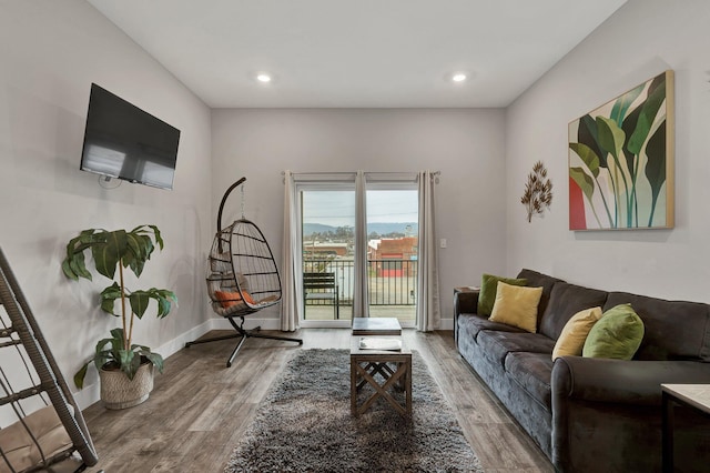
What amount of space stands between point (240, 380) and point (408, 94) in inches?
141

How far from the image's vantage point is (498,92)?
415 cm

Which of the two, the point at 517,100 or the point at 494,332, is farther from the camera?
the point at 517,100

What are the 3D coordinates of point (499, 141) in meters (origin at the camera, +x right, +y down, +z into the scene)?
(1.92, -1.26, 4.66)

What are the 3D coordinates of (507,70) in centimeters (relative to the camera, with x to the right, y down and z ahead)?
(157, -170, 361)

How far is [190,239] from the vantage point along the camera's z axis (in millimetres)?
4148

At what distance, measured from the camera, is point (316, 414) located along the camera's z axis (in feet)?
7.96

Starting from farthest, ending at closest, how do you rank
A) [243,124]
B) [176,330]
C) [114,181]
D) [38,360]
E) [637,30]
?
[243,124], [176,330], [114,181], [637,30], [38,360]

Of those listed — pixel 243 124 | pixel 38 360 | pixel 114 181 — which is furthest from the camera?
pixel 243 124

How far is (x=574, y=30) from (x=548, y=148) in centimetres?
107

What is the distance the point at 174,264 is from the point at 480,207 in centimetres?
380

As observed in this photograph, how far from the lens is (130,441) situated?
7.16ft

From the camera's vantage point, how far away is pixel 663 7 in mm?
2248

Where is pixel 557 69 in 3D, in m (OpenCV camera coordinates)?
(1.98, -1.63, 3.43)

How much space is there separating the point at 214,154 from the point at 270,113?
3.01 ft

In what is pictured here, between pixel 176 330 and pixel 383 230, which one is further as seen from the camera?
pixel 383 230

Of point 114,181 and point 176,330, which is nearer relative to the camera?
point 114,181

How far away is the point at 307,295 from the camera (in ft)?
16.0

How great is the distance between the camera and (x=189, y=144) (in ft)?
13.4

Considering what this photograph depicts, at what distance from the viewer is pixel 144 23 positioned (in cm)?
284

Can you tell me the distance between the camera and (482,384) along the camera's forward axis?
297 cm

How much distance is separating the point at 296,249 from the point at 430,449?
3115 millimetres

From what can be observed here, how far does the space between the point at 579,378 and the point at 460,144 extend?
3523mm
